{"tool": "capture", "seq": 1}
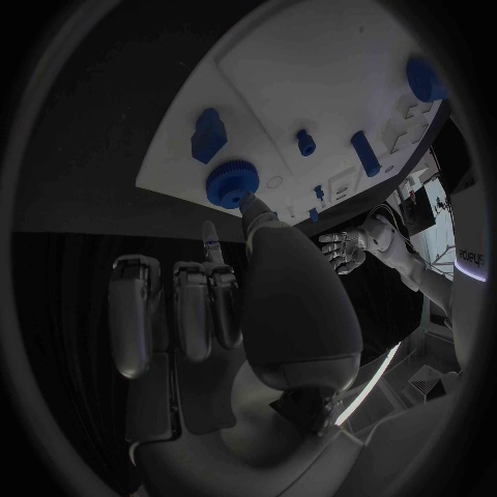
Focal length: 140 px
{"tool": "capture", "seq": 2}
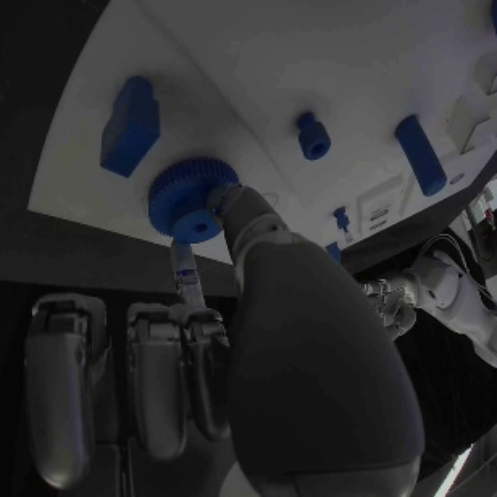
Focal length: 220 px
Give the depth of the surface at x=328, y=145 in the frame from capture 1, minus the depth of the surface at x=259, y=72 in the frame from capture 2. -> 1.6 in
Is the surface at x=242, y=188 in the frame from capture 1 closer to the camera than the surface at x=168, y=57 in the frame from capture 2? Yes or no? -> no
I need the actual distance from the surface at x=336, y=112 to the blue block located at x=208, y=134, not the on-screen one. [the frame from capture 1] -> 4.0 in
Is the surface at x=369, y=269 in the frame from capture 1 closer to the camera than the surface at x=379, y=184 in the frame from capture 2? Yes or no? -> no
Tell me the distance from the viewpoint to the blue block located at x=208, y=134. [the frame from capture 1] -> 2.7 in
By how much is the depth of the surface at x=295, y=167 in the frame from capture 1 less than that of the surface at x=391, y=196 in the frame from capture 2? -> 2.8 in
